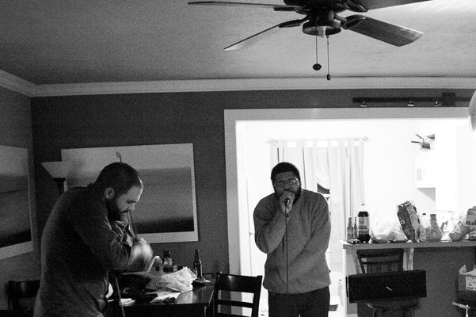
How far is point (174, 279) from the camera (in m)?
3.514
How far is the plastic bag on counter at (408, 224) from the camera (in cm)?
466.4
